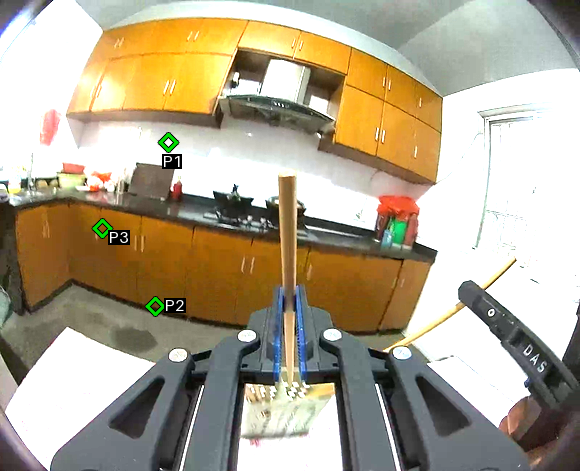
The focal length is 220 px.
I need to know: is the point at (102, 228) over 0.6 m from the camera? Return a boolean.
true
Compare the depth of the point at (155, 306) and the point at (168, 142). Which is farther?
It's the point at (168, 142).
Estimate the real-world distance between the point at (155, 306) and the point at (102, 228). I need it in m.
Straight line: 0.67 m.
